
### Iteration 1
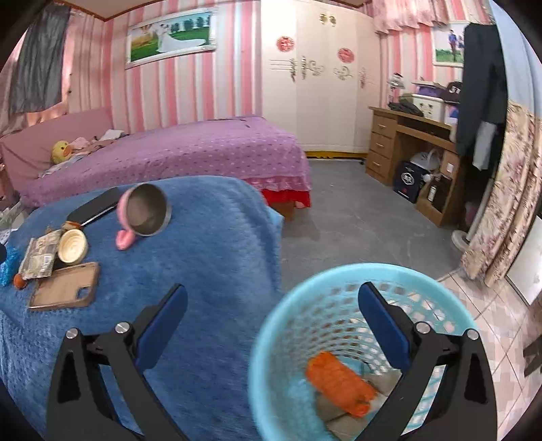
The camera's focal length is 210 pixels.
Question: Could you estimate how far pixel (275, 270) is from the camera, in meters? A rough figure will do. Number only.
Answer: 0.4

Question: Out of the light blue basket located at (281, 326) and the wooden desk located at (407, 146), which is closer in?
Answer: light blue basket


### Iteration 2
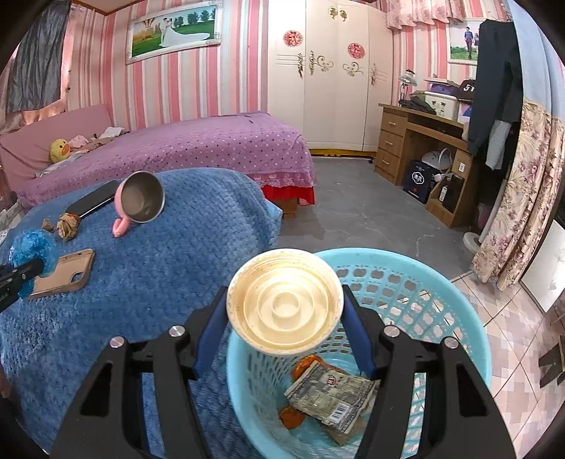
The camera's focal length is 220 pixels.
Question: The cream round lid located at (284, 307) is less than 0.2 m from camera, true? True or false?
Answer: True

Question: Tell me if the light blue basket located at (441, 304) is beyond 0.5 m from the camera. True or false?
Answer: False

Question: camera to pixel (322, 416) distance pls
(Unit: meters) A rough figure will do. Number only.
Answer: 0.2

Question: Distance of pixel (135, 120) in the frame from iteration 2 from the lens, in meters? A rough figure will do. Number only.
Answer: 2.2

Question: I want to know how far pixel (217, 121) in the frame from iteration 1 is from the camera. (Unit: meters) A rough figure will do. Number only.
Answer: 2.0

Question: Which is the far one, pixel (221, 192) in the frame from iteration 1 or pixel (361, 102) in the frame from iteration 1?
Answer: pixel (361, 102) in the frame from iteration 1

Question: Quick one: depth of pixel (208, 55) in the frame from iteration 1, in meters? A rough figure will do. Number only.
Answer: 2.0

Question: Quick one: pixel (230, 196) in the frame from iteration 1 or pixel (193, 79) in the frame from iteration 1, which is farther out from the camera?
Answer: pixel (193, 79) in the frame from iteration 1

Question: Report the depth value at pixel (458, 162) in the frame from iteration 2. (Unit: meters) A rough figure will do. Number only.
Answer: 1.1

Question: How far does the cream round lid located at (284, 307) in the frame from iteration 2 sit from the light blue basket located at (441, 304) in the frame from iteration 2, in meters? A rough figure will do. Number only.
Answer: 0.2

